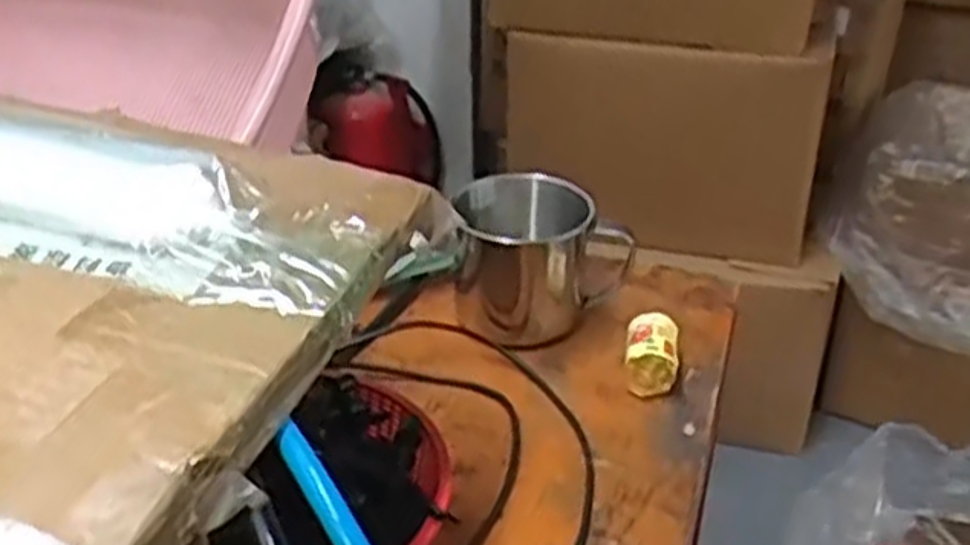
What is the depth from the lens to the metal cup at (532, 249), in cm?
52.9
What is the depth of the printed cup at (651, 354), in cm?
50.0
